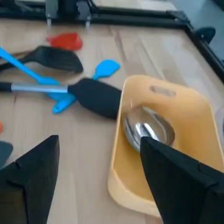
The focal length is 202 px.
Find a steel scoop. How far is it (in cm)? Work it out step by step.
Pixel: (149, 132)
Edges: (124, 131), (168, 122)
Size in the image = sqrt((168 - 124)^2 + (131 - 122)^2) = 45 px
Physical size: about 7.0 cm
Distance from the camera = focal length * physical size / size in the image = 202 * 7.0 / 45 = 31.4 cm
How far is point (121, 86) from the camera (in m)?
0.433
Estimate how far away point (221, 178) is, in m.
0.064
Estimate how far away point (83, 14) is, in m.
0.554
